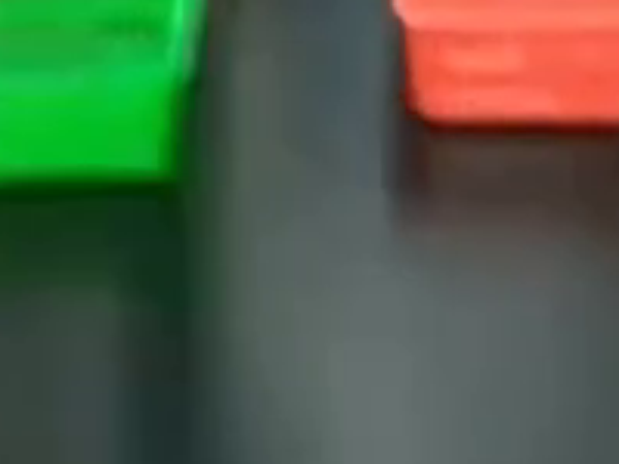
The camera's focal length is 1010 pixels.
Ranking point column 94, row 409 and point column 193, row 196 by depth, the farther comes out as point column 193, row 196.
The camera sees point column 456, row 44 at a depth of 406 millimetres.
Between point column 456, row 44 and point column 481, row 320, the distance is 112 millimetres.
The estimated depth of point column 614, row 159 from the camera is 424 millimetres.
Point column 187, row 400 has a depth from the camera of 336 millimetres.
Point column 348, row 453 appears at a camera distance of 322 millimetres.
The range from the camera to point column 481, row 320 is 362 millimetres.
